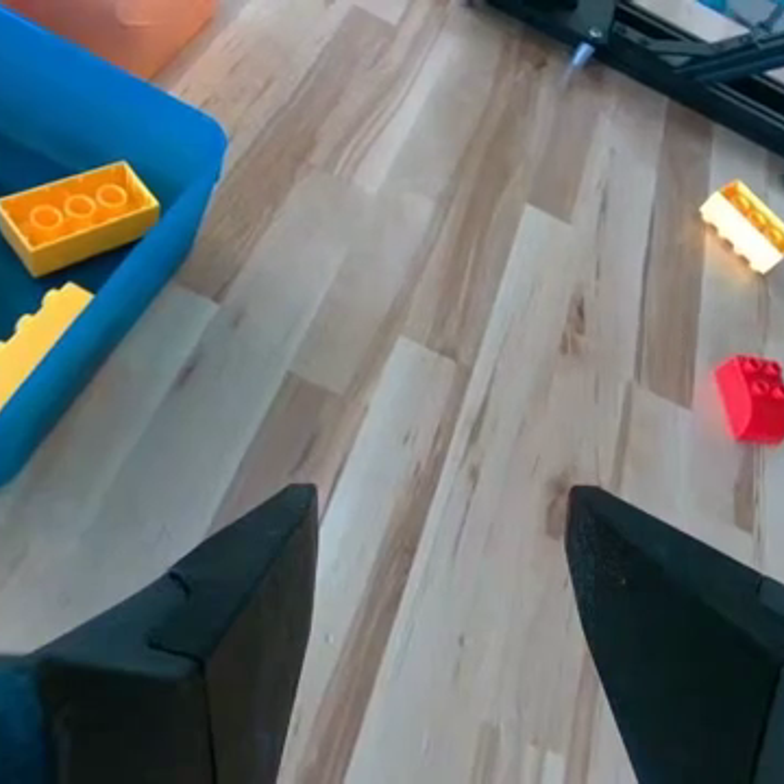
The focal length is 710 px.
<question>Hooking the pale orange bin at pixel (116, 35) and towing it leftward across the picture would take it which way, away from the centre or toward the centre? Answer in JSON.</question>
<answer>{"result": "away from the centre"}</answer>
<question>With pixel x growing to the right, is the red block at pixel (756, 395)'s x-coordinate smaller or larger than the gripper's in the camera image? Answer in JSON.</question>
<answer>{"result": "larger"}</answer>
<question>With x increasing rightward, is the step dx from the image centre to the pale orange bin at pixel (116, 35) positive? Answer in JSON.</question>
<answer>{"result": "no"}</answer>
